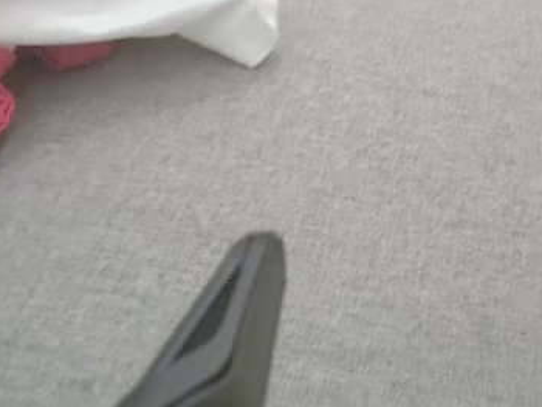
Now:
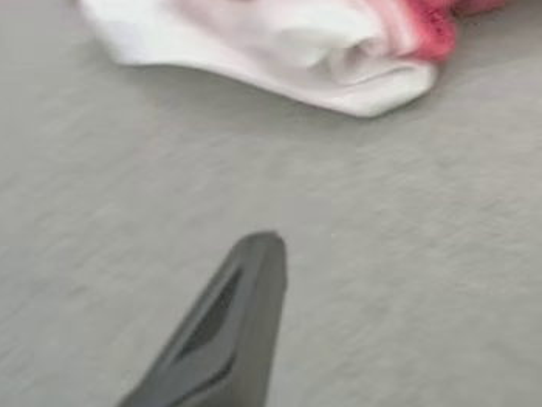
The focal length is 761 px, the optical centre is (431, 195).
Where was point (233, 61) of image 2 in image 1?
out of view
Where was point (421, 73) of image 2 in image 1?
out of view
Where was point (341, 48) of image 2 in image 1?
out of view
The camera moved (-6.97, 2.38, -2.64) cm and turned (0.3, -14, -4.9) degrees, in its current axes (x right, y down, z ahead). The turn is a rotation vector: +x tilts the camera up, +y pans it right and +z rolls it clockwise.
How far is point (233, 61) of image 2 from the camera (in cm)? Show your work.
Same point in image 1: out of view, so can't triangulate
Depth by eye ≈ 23.3 cm
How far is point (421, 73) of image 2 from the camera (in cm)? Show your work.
Same point in image 1: out of view, so can't triangulate
Depth by eye ≈ 24.2 cm
